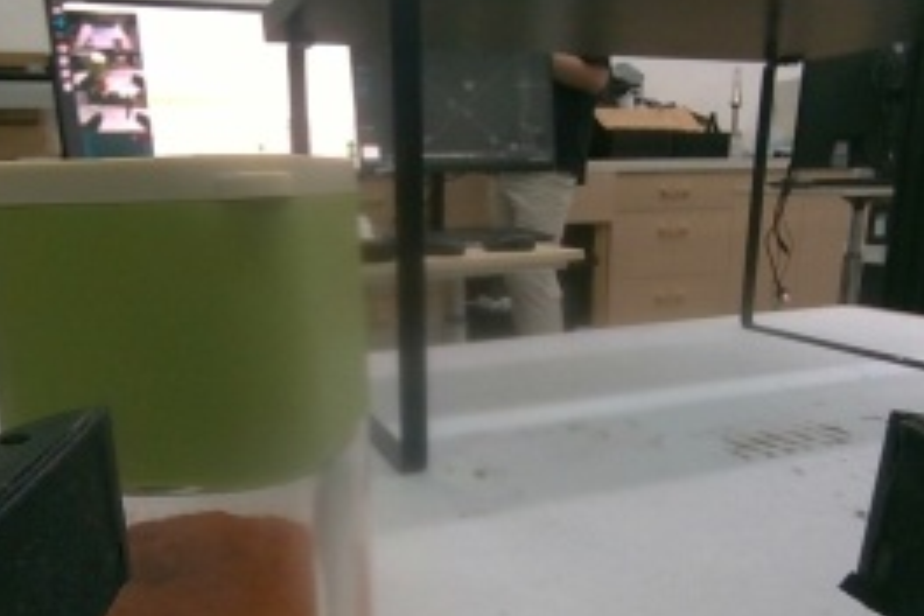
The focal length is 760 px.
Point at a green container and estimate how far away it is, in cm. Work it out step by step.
Pixel: (173, 306)
Endpoints: (166, 159), (166, 488)
Apparent size = 488 - 159 = 329 px
Physical size ≈ 5.2 cm
Distance = focal length * physical size / apparent size = 760 * 5.2 / 329 = 12.0 cm
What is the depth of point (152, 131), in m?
1.491
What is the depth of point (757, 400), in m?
0.415
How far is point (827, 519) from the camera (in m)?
0.271
